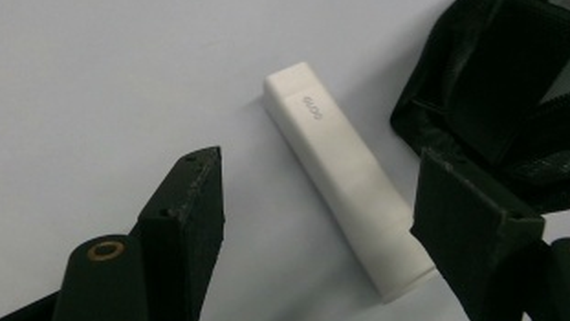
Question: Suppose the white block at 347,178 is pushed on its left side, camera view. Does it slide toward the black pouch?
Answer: yes

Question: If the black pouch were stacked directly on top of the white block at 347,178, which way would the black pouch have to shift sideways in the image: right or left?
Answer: left

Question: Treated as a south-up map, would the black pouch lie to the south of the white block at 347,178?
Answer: yes

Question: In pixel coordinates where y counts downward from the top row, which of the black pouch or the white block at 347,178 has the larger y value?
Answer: the white block

